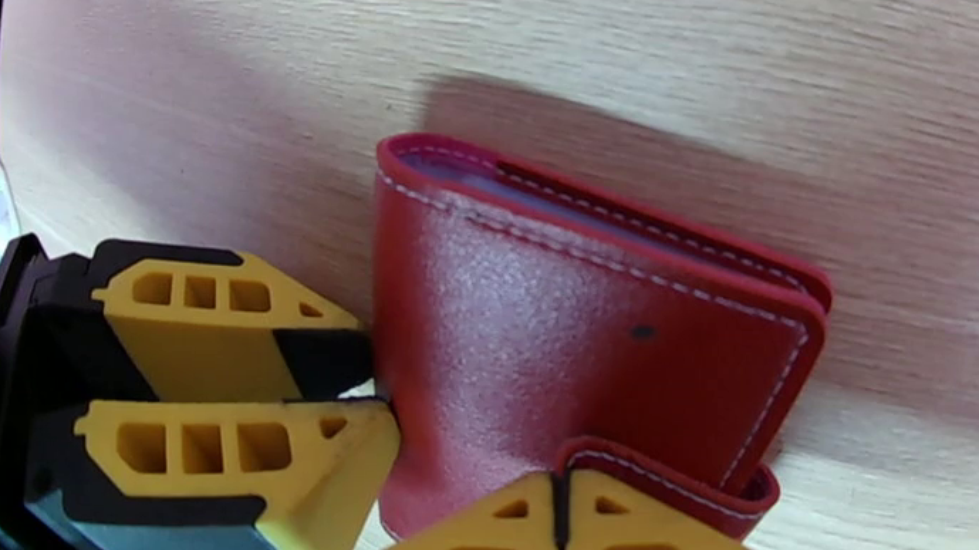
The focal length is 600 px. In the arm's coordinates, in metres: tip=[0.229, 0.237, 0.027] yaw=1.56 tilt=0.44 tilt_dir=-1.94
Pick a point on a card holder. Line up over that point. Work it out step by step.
Card holder: pixel (549, 313)
Where the gripper would land: (613, 423)
Gap right in the picture ≈ -0.004 m
Gap up in the picture ≈ 0.033 m
Picture right, in the arm's axes = (cos(yaw), sin(yaw)) = (cos(1.56), sin(1.56)) = (0.011, 1.000)
Picture up, in the arm's axes = (-sin(yaw), cos(yaw)) = (-1.000, 0.011)
Move = gap right × picture right + gap up × picture up = -0.004 × (0.011, 1.000) + 0.033 × (-1.000, 0.011) = (-0.033, -0.004) m
Goal = tip + move = (0.229, 0.237) + (-0.033, -0.004) = (0.196, 0.233) m
Length of the move = √((-0.033)² + (-0.004)²) = 0.033 m
Lined up before moving (within 0.02 m)? 0.033 ≥ 0.02, so no
